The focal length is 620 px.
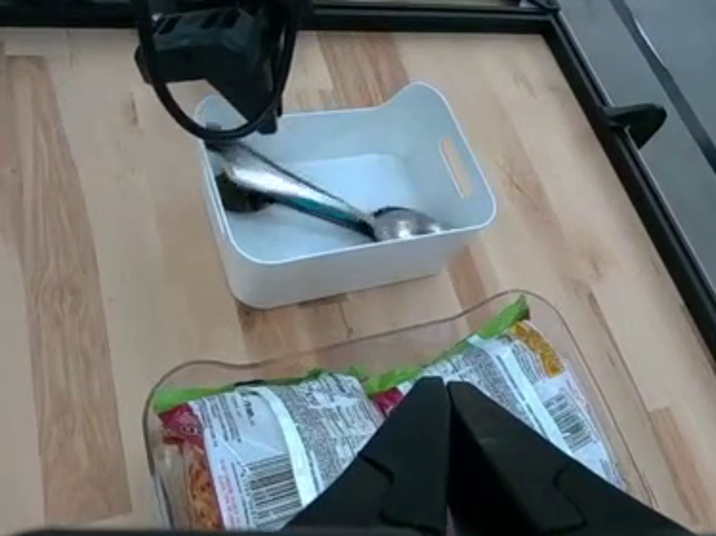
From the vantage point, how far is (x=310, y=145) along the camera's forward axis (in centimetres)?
51.5

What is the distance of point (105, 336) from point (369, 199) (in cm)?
23.3

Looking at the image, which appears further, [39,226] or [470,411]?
[39,226]

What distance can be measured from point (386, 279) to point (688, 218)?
193.7cm

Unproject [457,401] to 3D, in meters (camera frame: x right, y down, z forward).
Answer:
(0.015, 0.020, 0.092)

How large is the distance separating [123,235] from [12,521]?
0.660 ft

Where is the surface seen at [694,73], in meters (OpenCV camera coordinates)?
(1.387, -0.803, 2.519)

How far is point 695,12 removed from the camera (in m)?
2.761

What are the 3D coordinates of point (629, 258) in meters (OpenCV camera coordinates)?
(0.257, -0.009, 0.575)

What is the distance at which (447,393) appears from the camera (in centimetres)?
9.6

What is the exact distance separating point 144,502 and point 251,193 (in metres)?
0.233

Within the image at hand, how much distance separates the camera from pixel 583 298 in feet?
1.767

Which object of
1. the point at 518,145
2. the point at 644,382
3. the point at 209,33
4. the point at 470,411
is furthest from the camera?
the point at 518,145

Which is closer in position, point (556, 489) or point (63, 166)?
point (556, 489)

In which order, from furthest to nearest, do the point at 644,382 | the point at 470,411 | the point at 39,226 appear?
1. the point at 644,382
2. the point at 39,226
3. the point at 470,411

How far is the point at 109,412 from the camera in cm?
39.7

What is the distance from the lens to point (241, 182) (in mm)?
472

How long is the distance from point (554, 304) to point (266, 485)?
1.100 feet

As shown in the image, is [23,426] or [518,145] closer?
[23,426]

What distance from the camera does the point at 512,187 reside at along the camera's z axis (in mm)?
583

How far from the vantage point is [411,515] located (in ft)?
0.193

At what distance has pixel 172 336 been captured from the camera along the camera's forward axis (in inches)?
17.03

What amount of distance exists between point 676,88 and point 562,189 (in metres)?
2.218
